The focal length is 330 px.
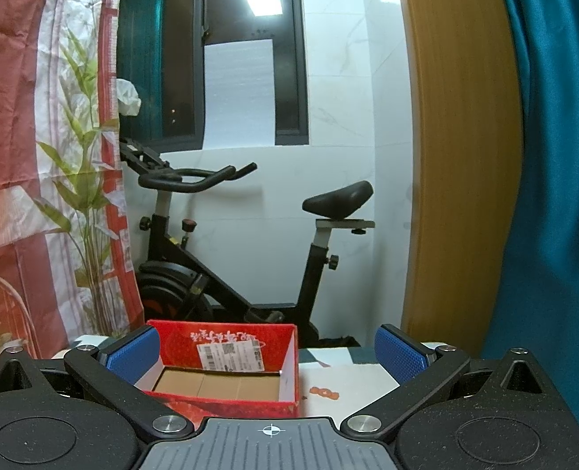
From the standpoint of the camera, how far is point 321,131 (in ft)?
4.362

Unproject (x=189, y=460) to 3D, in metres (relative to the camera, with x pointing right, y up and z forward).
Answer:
(-0.016, -0.038, 0.044)

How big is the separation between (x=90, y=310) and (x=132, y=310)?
22.0 cm

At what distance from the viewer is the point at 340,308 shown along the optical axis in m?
1.500

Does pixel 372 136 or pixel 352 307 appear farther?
pixel 352 307

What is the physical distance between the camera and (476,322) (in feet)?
2.705

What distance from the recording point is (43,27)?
0.525m

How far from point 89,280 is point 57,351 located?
0.781ft

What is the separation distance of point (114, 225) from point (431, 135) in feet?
3.163

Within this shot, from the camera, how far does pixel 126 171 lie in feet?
4.450

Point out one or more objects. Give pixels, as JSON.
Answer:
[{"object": "teal curtain", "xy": [571, 161]}]

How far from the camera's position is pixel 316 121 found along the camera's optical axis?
4.335ft

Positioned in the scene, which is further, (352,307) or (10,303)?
(352,307)

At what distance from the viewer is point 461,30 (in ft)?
2.121

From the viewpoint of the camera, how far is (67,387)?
0.069 m

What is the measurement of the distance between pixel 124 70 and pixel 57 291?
53.16 inches

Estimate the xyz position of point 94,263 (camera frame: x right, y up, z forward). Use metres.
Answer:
(-0.575, -0.082, 0.854)

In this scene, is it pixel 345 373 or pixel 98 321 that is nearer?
pixel 345 373
